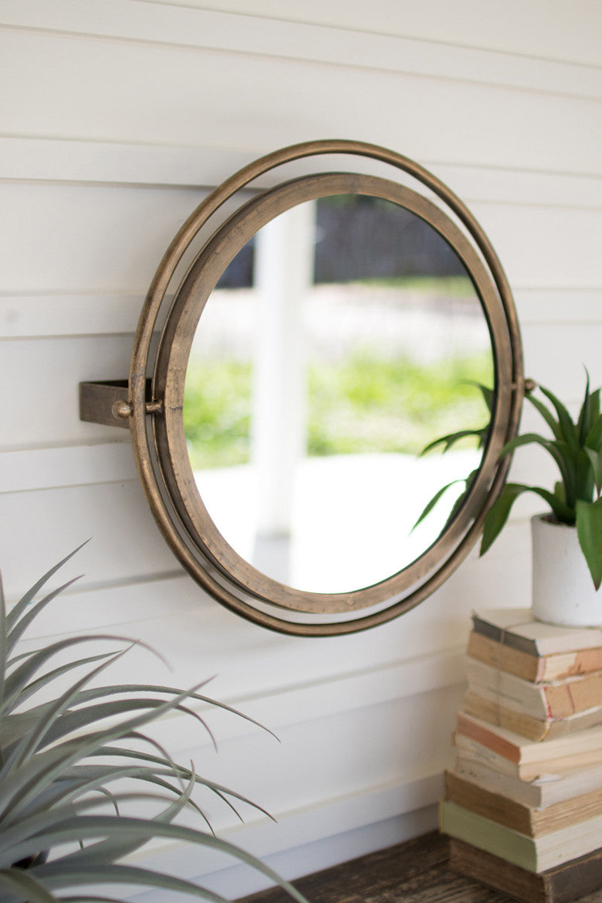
Q1. in the picture how much farther away the surface at 490,430 is than the circular outer frame ring located at 158,433
Use m.
A1. 0.22 meters.

Q2. in the picture how much farther away the surface at 575,371 is than the surface at 19,115
Use m.
A2. 0.42 meters.

Q3. Does the mirror glass located at 335,392 sit beyond the 3 meters mark from the camera? Write 1 for yes and 0 for no.
A3. 0

Q4. Depth estimate for the surface at 549,265, please. Use m.
A4. 1.59 meters.

